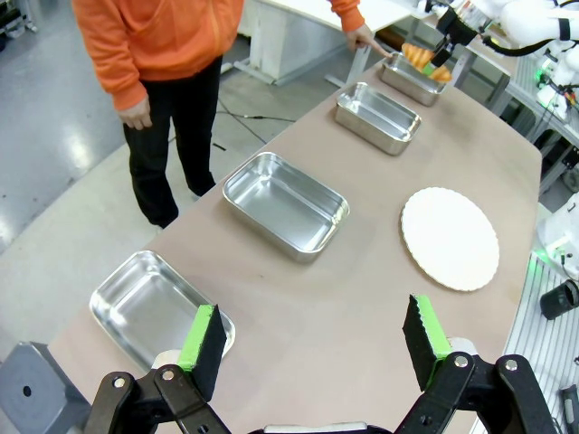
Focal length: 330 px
I want to know how far point column 403, row 166 is from the croissant at column 421, row 61. A rough figure will do.
0.28m
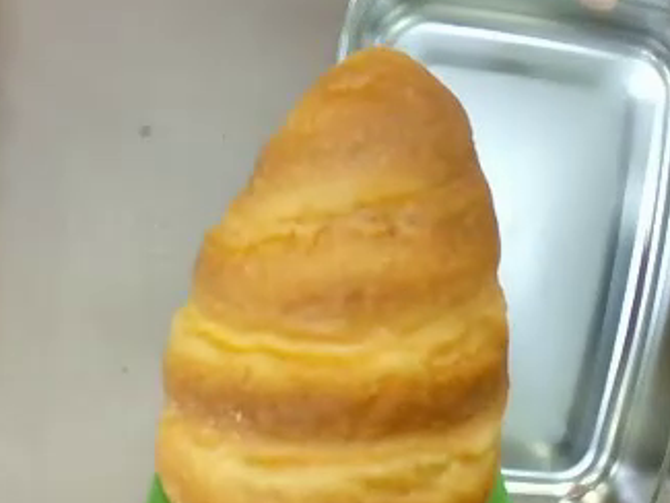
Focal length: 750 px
I want to know how far the shiny steel container at column 658, row 262 is from the golden-brown croissant at column 335, row 363. A rough figure will do.
0.18m
